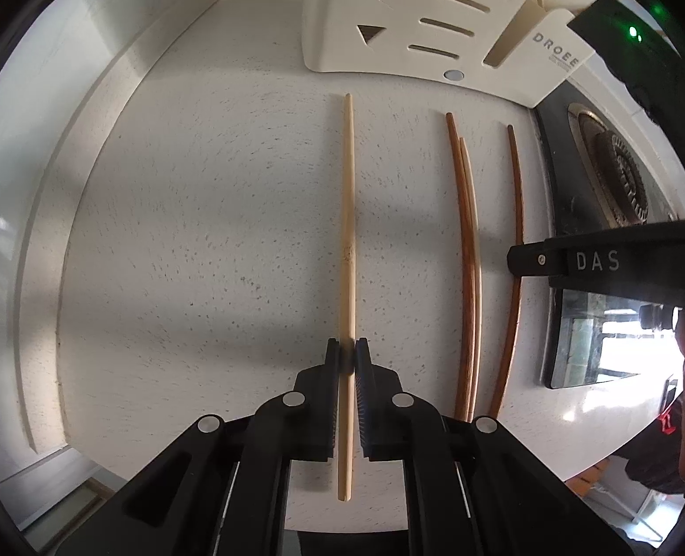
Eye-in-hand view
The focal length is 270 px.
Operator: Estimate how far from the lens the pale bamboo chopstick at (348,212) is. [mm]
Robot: That's 140 mm.
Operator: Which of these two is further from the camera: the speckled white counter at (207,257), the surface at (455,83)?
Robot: The surface at (455,83), I'd say.
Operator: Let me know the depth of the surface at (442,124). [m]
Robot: It's roughly 0.156 m from the lens.
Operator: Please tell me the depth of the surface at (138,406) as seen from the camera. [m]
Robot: It's 0.112 m away.
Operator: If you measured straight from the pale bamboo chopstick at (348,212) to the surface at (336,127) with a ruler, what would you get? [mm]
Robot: Roughly 57 mm in a straight line.
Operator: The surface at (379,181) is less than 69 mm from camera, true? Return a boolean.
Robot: False
